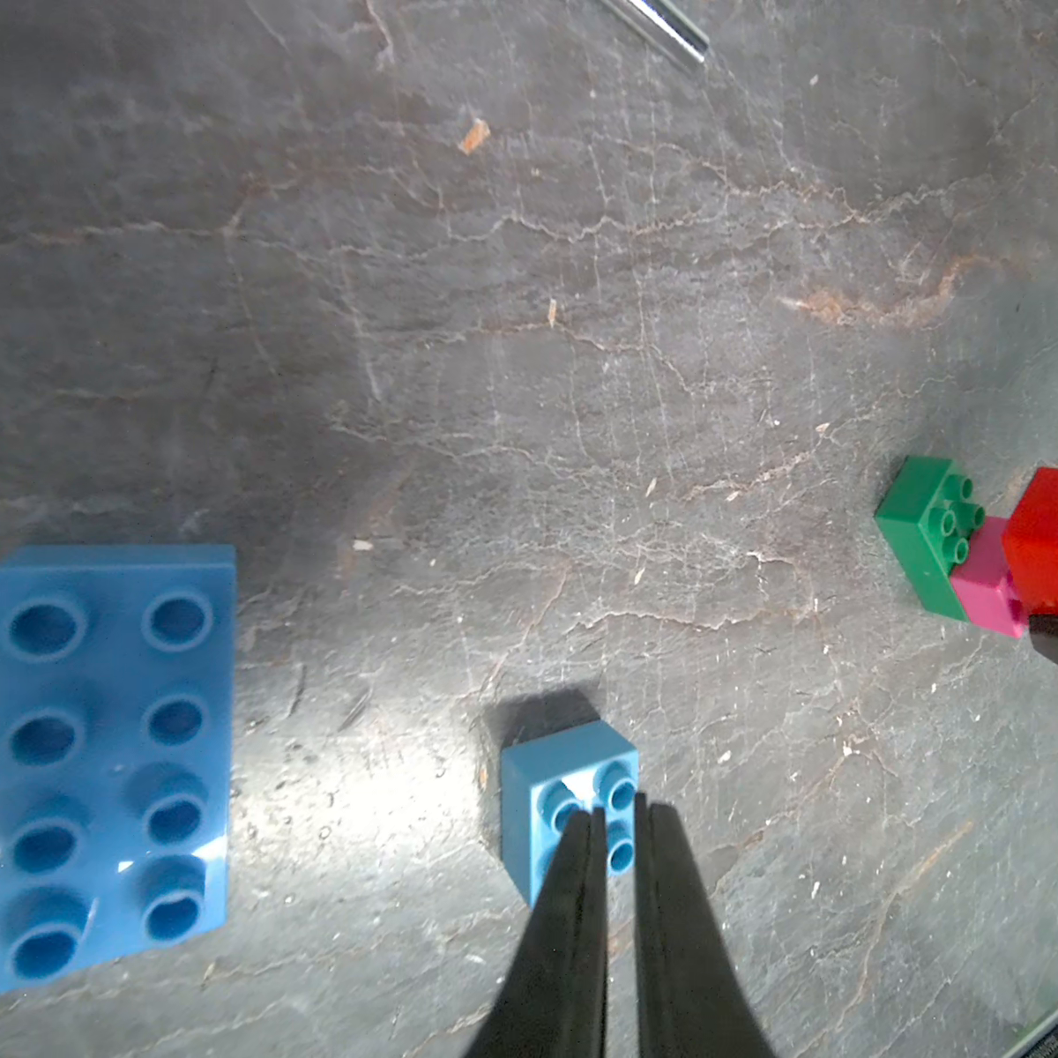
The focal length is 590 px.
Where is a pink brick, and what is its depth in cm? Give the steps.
Pixel: (988, 596)
Opposite edges: (976, 531), (995, 631)
Apparent size = √((995 − 976)² + (631 − 531)²) = 102 px
True size ≈ 3.8 cm
Depth = focal length × true size ÷ apparent size = 590 × 3.8 ÷ 102 = 22.0 cm
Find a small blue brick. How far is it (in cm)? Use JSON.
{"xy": [537, 786], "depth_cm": 14.2}
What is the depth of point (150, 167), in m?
0.104
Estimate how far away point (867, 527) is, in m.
0.231
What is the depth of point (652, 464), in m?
0.171
